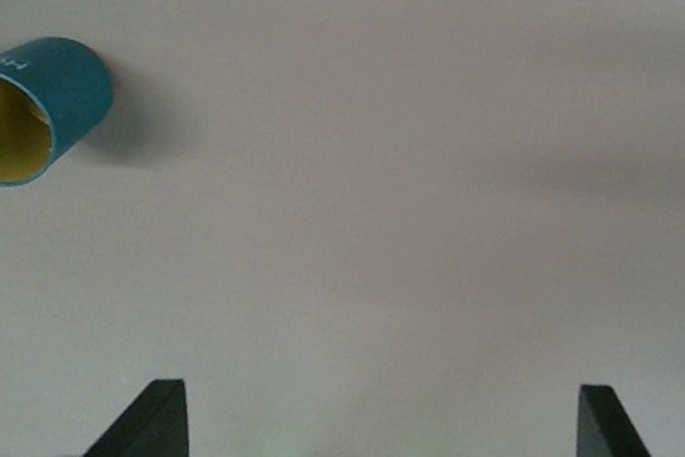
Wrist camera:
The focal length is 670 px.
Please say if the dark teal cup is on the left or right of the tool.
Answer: left
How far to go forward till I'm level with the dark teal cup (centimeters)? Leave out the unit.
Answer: 32.1
